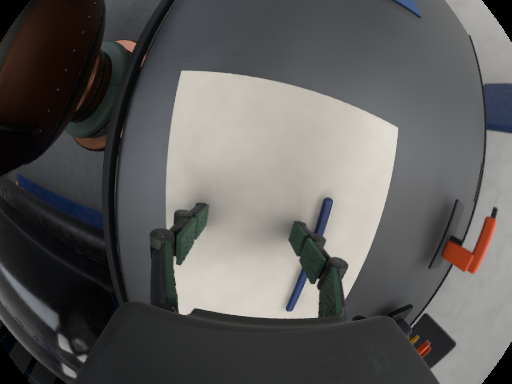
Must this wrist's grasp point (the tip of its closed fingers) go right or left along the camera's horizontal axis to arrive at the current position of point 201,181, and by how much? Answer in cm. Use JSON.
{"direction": "left", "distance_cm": 4.7}

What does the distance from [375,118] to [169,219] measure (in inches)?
10.63

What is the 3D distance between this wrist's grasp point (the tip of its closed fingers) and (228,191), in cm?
4.3

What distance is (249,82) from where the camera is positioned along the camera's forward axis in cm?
15.0

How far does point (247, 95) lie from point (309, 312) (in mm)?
322

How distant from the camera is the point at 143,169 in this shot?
0.159 meters

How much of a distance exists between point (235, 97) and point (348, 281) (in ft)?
0.983

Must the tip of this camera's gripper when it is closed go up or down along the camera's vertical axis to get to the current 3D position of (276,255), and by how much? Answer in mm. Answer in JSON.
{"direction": "down", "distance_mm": 39}

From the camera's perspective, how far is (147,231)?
0.574 feet

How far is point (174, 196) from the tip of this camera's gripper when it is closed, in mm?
83

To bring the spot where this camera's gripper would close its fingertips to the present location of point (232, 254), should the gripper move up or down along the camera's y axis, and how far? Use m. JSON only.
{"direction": "down", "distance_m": 0.035}

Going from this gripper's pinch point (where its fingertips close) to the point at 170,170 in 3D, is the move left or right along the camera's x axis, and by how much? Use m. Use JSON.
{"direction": "left", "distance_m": 0.078}

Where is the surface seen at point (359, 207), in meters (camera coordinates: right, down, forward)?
(0.132, 0.020, 0.202)

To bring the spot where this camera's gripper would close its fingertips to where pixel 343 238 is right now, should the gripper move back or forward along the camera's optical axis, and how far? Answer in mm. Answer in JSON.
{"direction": "forward", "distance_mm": 43}

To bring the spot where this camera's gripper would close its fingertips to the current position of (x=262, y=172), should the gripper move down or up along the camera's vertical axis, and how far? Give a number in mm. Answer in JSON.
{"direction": "up", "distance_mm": 55}

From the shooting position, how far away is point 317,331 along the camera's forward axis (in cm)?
3.7

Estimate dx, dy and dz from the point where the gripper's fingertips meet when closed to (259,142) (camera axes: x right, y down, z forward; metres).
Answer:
(0.009, -0.083, 0.000)

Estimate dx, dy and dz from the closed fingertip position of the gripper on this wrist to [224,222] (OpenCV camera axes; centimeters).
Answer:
(-2.7, -0.4, 1.5)

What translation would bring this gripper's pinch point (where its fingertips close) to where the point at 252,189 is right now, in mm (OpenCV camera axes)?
(2, -39, 11)

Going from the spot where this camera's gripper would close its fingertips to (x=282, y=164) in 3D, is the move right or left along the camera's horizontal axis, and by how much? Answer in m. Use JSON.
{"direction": "right", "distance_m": 0.032}
